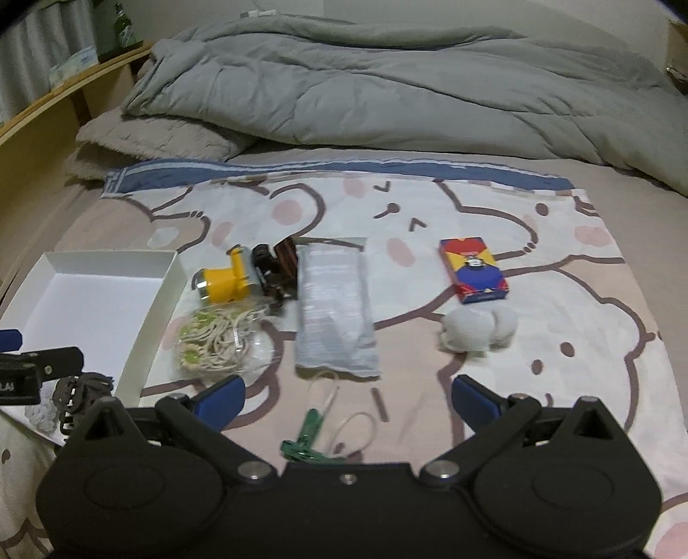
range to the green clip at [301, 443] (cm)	24.1
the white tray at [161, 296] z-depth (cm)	32.7
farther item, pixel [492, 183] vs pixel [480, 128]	pixel [480, 128]
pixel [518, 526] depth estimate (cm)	3.7
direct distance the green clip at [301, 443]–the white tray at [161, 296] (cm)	23.4
